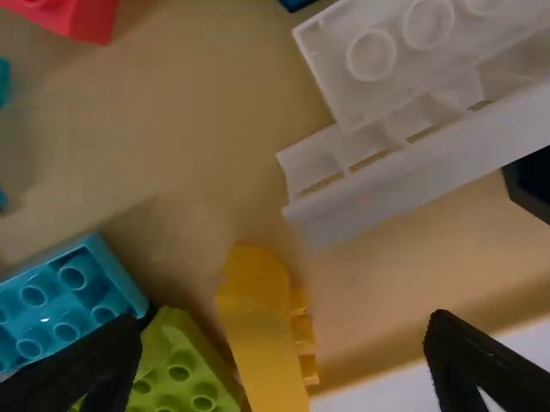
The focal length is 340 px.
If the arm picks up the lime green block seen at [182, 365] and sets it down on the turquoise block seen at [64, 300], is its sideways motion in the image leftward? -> yes
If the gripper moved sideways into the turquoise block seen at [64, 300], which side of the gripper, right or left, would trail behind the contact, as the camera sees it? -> right
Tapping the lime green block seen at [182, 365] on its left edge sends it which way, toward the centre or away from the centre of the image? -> toward the centre
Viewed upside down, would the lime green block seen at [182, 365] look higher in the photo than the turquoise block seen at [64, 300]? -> yes
